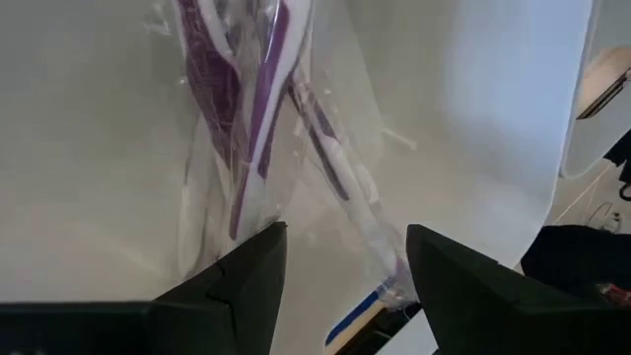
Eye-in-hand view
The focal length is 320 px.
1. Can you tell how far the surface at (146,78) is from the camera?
about 9.5 centimetres
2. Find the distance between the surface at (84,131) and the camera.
about 9.2 centimetres
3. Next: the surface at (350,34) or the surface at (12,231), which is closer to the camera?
the surface at (12,231)
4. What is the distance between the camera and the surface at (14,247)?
about 9.7 centimetres
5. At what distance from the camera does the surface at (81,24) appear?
about 8.1 centimetres
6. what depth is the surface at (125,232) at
about 11.3 centimetres
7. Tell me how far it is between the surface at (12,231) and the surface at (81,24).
about 6.5 centimetres
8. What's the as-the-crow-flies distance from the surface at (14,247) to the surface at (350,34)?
about 13.6 centimetres
